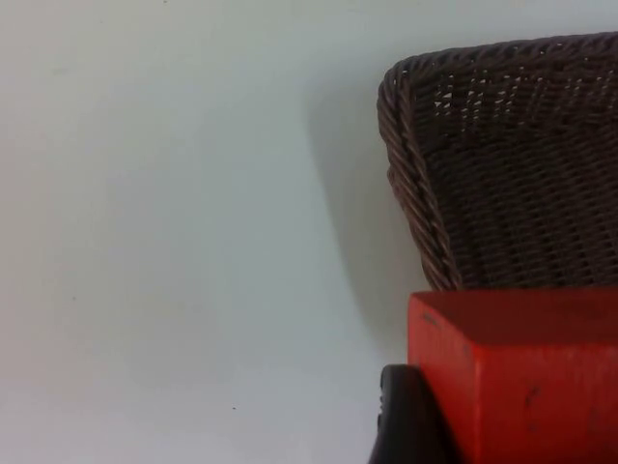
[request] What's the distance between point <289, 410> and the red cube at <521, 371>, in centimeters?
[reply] They're about 25.5 cm apart.
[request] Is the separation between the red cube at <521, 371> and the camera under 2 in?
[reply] no
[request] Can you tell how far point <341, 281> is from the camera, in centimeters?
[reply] Looks like 35.3 cm.
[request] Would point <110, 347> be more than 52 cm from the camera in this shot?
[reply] no
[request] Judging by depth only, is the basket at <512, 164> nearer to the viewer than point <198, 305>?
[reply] no
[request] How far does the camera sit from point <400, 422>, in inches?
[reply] Roughly 3.7 in.
